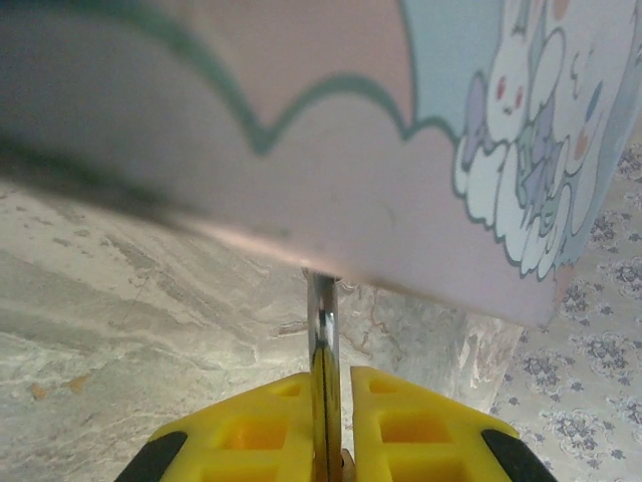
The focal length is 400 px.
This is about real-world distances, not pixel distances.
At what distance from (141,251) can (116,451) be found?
0.186 ft

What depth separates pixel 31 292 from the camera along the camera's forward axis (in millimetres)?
79

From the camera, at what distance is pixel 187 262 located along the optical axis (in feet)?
0.34

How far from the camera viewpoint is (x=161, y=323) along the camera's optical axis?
104 millimetres

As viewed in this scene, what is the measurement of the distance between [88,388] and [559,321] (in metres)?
0.64

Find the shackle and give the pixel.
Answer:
[323,331]

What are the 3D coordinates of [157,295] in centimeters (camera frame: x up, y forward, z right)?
(-1.4, 10.1, -4.3)

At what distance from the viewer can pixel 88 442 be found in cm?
9.8

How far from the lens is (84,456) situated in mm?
98

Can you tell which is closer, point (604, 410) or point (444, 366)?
point (444, 366)

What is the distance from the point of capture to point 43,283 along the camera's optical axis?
0.263ft

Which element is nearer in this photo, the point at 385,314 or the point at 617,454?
the point at 385,314

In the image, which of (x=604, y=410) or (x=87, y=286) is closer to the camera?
(x=87, y=286)

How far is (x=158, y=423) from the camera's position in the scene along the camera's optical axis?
113 millimetres

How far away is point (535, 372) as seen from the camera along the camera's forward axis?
576 mm

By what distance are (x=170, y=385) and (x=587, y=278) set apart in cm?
63.9

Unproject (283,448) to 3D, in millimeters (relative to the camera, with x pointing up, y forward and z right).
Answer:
(-31, 58, -6)

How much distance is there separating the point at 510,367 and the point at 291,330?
0.56 m
